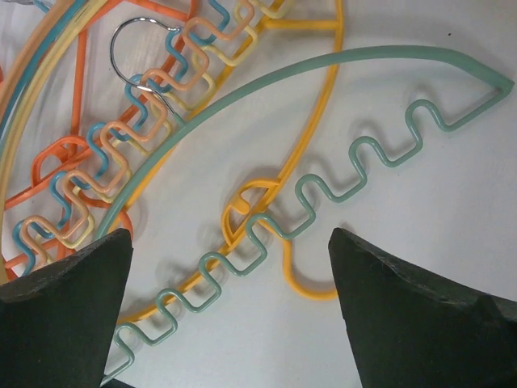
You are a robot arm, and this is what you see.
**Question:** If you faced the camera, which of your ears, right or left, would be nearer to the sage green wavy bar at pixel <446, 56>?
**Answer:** Left.

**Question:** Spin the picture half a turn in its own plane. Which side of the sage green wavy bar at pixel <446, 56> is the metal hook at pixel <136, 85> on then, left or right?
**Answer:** Right.

